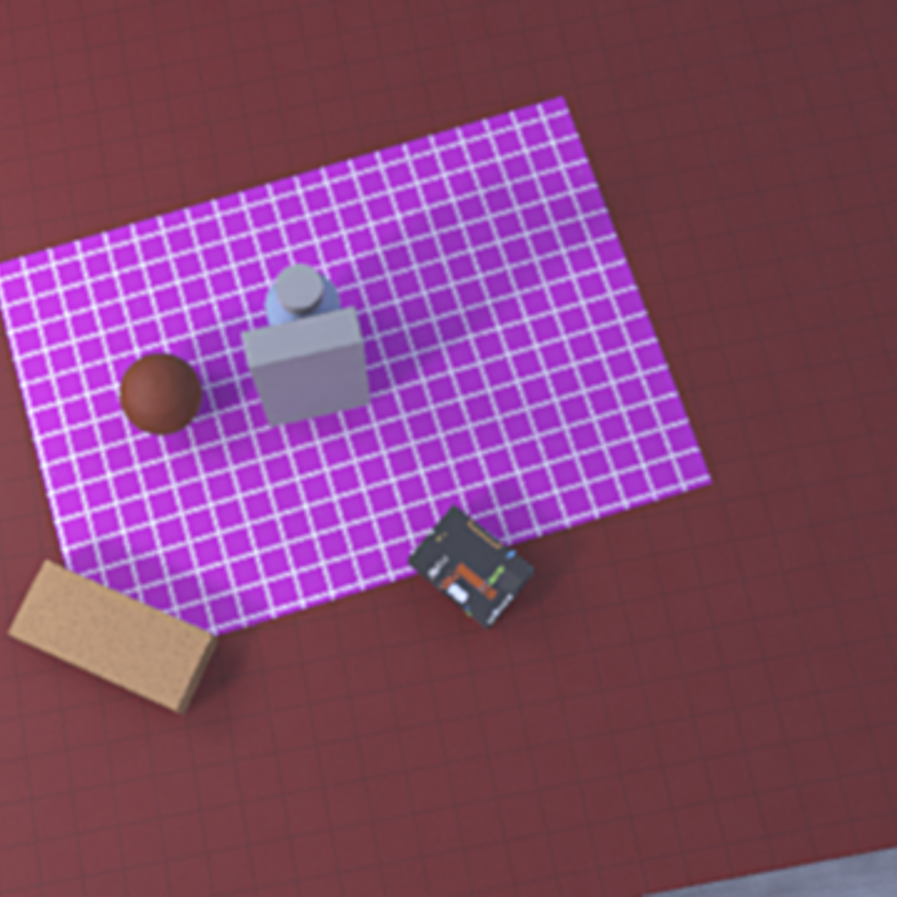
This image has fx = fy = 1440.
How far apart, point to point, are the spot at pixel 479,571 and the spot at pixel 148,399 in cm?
24.5 cm

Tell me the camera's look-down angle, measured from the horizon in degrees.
74 deg

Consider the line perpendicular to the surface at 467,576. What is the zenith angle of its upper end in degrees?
0 deg

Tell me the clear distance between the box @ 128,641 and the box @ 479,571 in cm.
13.6 cm

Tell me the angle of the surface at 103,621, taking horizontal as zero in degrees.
0 deg

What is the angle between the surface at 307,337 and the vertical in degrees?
89 deg

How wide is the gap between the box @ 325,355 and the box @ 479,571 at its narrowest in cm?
9.5 cm

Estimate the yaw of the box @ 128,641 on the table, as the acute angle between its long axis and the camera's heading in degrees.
70 deg

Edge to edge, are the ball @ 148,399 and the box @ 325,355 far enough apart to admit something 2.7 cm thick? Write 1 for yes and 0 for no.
1

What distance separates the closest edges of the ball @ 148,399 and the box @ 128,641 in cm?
10.5 cm

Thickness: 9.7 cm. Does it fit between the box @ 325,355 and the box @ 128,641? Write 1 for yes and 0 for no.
1

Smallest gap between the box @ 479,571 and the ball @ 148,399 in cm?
17.3 cm

